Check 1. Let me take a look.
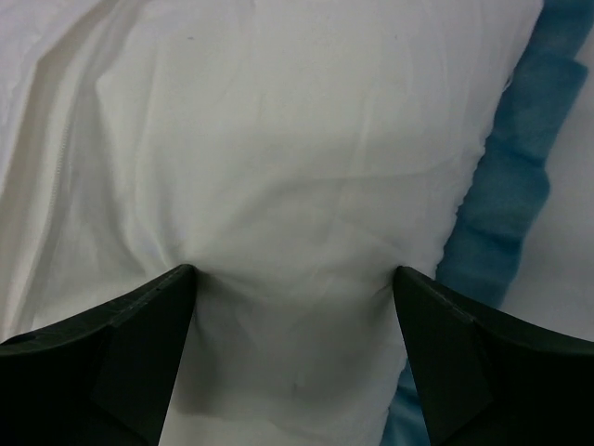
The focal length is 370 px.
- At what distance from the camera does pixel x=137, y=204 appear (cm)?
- 16.2 centimeters
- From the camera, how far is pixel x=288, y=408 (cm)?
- 14.9 centimeters
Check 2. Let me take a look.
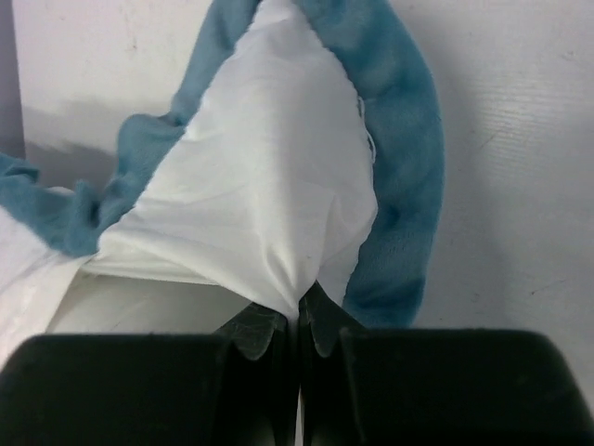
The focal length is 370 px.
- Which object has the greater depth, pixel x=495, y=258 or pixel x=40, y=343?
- pixel x=495, y=258
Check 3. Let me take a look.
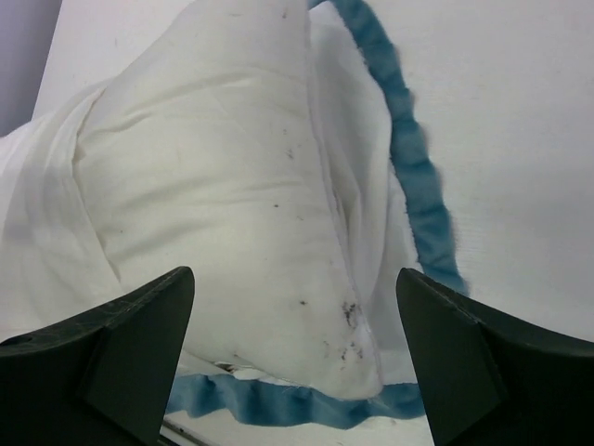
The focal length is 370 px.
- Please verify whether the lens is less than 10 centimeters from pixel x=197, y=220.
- no
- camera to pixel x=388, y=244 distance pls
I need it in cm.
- 34.2 centimeters
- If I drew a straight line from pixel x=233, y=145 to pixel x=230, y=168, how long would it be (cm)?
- 1.5 centimeters
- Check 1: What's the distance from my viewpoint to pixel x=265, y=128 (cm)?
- 14.4 centimeters
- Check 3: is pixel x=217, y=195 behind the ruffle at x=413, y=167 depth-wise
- no
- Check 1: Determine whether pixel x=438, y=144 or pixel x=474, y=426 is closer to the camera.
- pixel x=474, y=426
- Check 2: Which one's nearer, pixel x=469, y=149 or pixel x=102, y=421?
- pixel x=102, y=421
